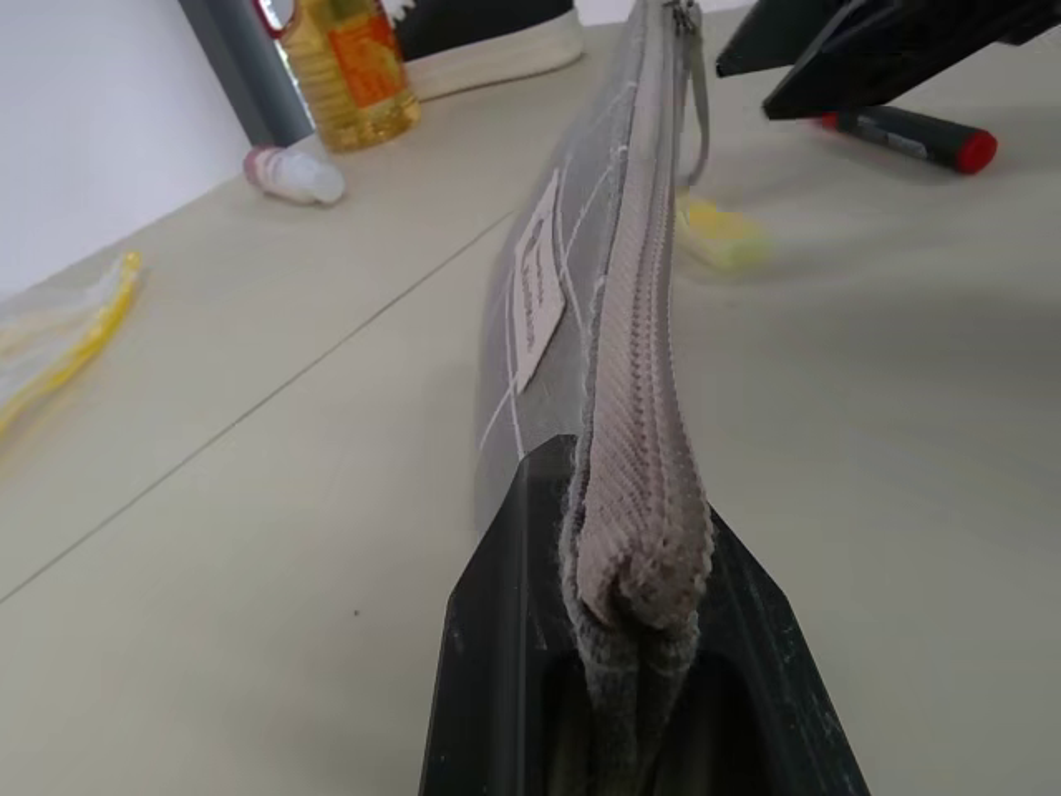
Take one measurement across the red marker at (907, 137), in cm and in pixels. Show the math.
Actual span ≈ 1.9 cm
Endpoints: (903, 154), (914, 113)
Apparent span = sqrt((914 - 903)^2 + (154 - 113)^2) = 42 px
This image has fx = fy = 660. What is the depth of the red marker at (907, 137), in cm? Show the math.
Depth = focal length * actual span / apparent span = 660 * 1.9 / 42 = 29.9 cm
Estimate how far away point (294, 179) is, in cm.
48.6
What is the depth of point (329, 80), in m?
0.55
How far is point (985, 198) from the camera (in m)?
0.27
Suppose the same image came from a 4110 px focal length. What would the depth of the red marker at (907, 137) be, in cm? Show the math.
Depth = focal length * actual span / apparent span = 4110 * 1.9 / 42 = 185.9 cm
